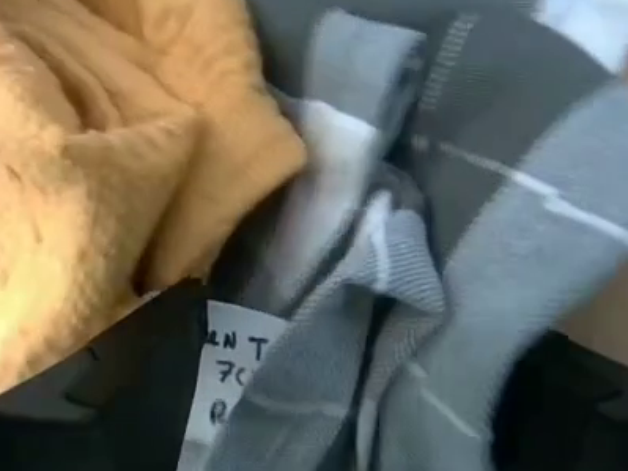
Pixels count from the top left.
Q: How far is the surface at (518,470) from me, looking through this camera? Answer in a sentence.
A: I'd say 2.9 inches.
Q: how far is the surface at (592,326) from the surface at (424,389) in real life
Tell me briefly.
A: Approximately 1.4 inches.
Q: Would you say the surface at (25,448) or the surface at (197,273) is farther from the camera? Answer in a sentence.
A: That would be the surface at (197,273).
Q: What's the distance between the surface at (197,273) and the surface at (206,391)? Tell me briefly.
A: approx 1.0 inches
Q: Is the surface at (592,326) less than 7.2 inches from the camera?
A: Yes.
